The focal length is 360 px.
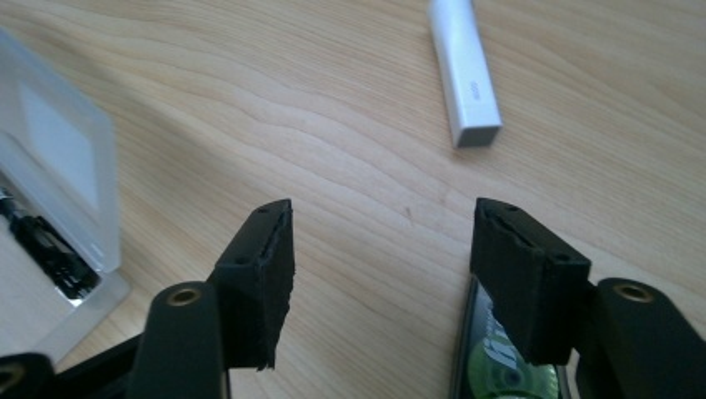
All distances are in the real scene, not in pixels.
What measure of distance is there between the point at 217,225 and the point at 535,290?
0.471 feet

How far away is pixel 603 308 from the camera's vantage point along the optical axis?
63 mm

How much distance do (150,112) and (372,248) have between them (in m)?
0.149

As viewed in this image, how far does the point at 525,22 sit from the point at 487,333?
187mm

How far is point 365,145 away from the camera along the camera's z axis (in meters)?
0.188

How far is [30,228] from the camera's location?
16.9cm

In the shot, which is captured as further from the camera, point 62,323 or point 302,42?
point 302,42

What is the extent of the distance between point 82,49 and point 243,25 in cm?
10.5

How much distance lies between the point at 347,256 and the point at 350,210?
0.023m

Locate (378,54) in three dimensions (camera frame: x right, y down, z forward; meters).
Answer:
(0.016, -0.086, 0.215)

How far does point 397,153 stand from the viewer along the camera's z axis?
7.26 inches

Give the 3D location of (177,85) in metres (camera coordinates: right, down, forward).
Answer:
(-0.103, -0.067, 0.213)

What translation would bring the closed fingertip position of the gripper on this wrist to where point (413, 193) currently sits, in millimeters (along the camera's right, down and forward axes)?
(21, -9, 62)

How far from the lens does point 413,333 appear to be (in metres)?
0.148

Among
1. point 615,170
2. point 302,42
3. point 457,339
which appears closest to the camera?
point 457,339

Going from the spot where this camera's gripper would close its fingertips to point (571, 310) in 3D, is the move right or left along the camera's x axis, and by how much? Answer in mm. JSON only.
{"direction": "right", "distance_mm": 34}

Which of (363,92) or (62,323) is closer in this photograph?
(62,323)

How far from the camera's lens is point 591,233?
162mm

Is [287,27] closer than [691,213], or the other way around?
[691,213]

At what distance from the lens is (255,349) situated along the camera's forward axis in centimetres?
7.2

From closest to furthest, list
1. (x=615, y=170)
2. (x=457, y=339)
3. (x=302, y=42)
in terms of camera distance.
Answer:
1. (x=457, y=339)
2. (x=615, y=170)
3. (x=302, y=42)

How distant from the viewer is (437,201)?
17.2 cm

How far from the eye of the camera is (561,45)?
0.209m

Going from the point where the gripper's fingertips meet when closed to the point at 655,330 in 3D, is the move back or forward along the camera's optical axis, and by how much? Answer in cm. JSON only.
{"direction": "back", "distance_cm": 5.6}

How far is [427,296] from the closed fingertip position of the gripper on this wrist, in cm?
5.9

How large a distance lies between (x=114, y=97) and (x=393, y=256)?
0.187m

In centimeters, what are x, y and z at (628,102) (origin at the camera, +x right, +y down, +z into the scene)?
(14.6, -5.2, 19.0)
